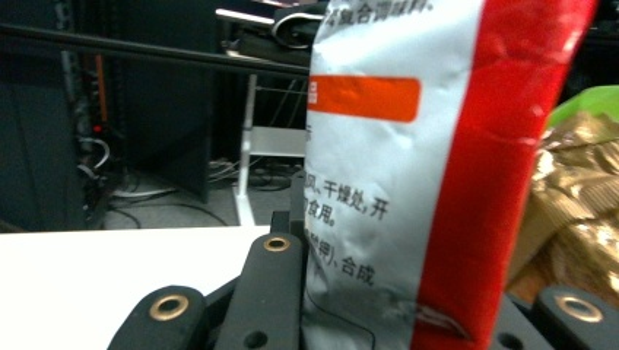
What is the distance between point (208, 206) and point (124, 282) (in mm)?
1376

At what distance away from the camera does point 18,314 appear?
0.683ft

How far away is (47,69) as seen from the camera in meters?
0.861

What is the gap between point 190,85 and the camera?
1.179 metres

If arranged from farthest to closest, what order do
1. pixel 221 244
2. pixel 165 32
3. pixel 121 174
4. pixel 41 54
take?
pixel 121 174 > pixel 165 32 > pixel 41 54 > pixel 221 244

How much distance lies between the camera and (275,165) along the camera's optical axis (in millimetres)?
2074

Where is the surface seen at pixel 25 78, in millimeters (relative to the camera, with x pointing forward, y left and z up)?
(852, 769, 264)

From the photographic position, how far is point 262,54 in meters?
1.026

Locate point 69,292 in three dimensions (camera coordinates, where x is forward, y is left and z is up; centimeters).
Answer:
(22.8, 17.5, -8.5)

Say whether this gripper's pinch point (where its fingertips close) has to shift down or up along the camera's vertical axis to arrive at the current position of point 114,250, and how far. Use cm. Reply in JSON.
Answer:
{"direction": "down", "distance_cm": 6.3}

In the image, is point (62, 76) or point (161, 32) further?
point (161, 32)

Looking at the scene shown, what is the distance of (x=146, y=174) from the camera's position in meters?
1.495

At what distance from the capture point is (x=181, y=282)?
0.833ft

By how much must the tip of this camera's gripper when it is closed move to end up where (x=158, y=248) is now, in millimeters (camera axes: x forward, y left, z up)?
(197, 158, -65)

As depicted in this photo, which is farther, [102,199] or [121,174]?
[121,174]

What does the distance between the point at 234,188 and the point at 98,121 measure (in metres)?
0.697

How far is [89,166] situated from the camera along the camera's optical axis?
1.242 metres

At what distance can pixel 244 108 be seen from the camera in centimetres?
147.9

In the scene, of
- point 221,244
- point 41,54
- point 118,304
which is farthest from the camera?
point 41,54

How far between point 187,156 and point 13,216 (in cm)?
57.5

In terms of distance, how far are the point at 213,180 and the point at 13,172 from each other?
876 millimetres

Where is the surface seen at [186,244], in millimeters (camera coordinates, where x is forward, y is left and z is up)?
(323, 126, -71)

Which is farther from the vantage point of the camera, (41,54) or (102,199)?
(102,199)

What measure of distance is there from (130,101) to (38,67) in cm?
52.6

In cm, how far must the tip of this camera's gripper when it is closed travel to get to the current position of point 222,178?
173.0

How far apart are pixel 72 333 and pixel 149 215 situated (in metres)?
1.340
